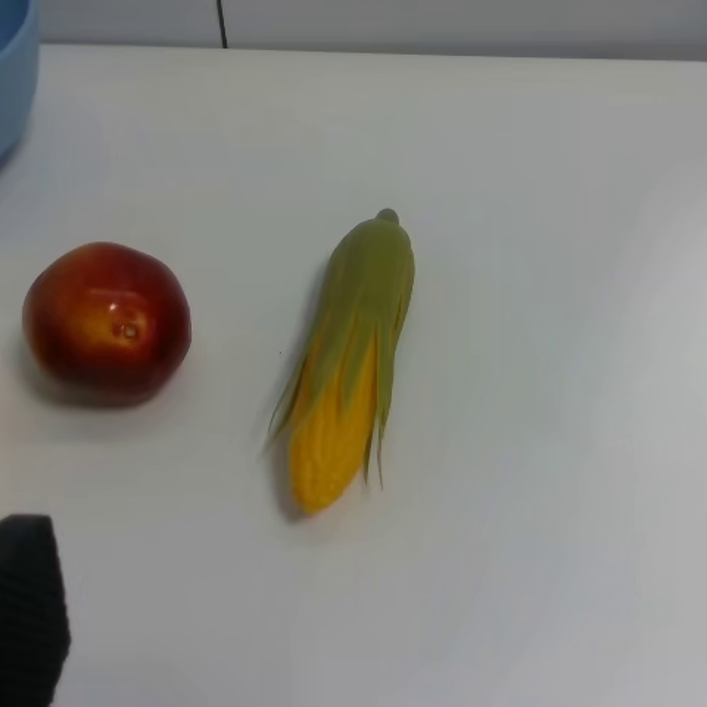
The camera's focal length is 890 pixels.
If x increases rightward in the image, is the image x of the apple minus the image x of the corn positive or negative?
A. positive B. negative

B

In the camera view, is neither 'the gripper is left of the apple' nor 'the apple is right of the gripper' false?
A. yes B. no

B

